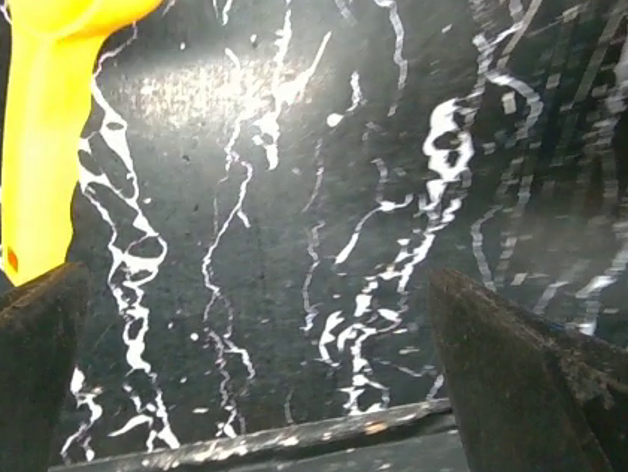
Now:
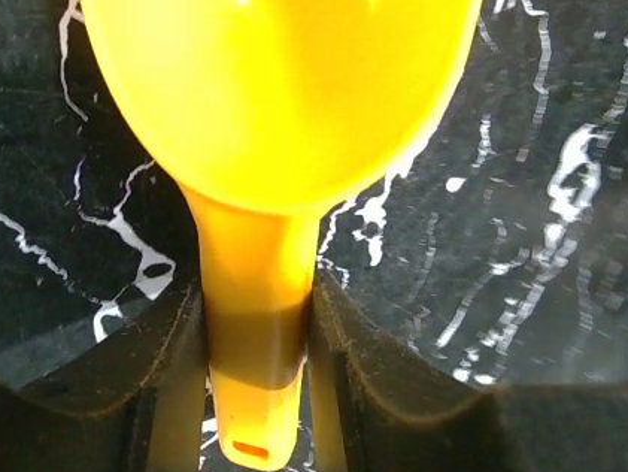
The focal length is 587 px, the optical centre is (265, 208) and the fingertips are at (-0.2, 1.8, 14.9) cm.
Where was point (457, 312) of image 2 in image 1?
[352, 235]
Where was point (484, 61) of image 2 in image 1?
[347, 31]
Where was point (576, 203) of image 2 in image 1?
[453, 165]
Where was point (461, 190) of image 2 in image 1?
[340, 126]
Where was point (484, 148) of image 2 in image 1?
[355, 98]
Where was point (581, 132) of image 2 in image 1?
[444, 103]
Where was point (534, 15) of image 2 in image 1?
[384, 6]
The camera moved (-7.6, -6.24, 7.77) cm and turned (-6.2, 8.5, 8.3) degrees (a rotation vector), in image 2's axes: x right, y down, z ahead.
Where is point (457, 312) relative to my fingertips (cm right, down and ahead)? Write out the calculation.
Match in image 1: (352, 235)
Lens distortion: small
Corrected for the turn = (352, 235) rotated by (6.2, -8.5, -8.3) degrees = (263, 165)
Disparity in x = 263 - 457 = -194 px
Pixels from centre = 263 - 265 = -2 px
Depth = (focal length · move right - pixels from centre · move ahead) / disparity = (587 · (-7.6) - (-2) · 7.77) / (-194) = (-4461.2 - (-15.54)) / (-194) = -4445.66 / (-194) = 22.9 cm
Right of the camera = (x - centre x) · depth / focal length = (457 - 265) · 22.9 / 587 = 7.5 cm
Down from the camera = (y - centre y) · depth / focal length = (312 - 208) · 22.9 / 587 = 4.1 cm
Offset = (right, down, depth) - fingertips = (7.5, 4.1, 22.9) - (-0.2, 1.8, 14.9) = (7.7, 2.3, 8.0) cm
Between the fingers? no
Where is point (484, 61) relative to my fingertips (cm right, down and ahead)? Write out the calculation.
Match in image 1: (347, 31)
Lens distortion: small
Corrected for the turn = (347, 31) rotated by (6.2, -8.5, -8.3) degrees = (229, -43)
Disparity in x = 229 - 484 = -255 px
Pixels from centre = 229 - 265 = -36 px
Depth = (focal length · move right - pixels from centre · move ahead) / disparity = (587 · (-7.6) - (-36) · 7.77) / (-255) = (-4461.2 - (-279.72)) / (-255) = -4181.48 / (-255) = 16.4 cm
Right of the camera = (x - centre x) · depth / focal length = (484 - 265) · 16.4 / 587 = 6.1 cm
Down from the camera = (y - centre y) · depth / focal length = (61 - 208) · 16.4 / 587 = -4.1 cm
Offset = (right, down, depth) - fingertips = (6.1, -4.1, 16.4) - (-0.2, 1.8, 14.9) = (6.3, -5.9, 1.5) cm
Between the fingers? no
